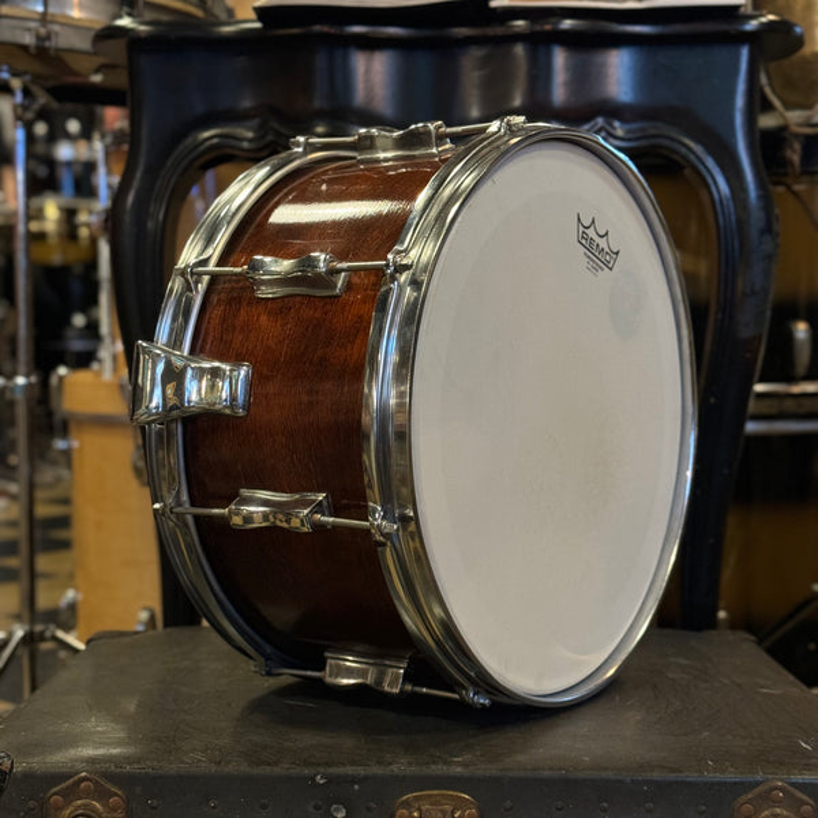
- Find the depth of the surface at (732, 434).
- 5.1 ft.
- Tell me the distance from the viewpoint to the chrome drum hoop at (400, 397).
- 3.9 ft.
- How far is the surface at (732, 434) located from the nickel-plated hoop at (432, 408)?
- 1.4 ft.
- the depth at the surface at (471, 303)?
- 4.1 ft.
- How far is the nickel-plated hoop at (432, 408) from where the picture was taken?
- 4.0 ft.
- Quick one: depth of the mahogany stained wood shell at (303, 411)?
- 4.1 ft.
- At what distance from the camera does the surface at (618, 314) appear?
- 4.5 ft.
